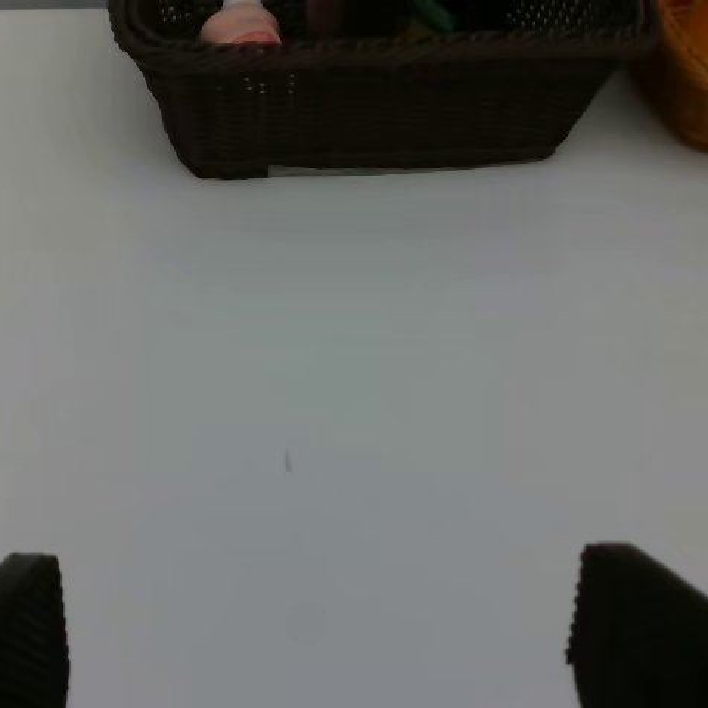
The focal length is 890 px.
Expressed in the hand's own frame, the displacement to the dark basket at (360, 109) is 4 cm right, 1 cm up and 42 cm forward.
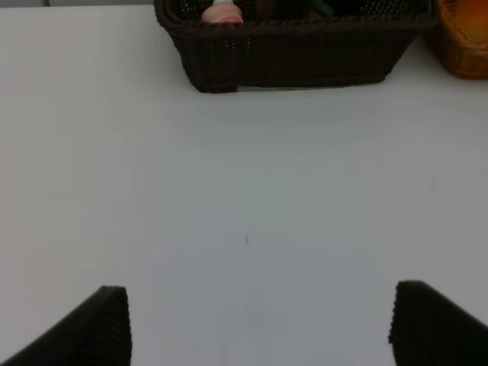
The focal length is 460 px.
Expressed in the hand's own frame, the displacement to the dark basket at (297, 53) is 5 cm right, 1 cm up and 42 cm forward.
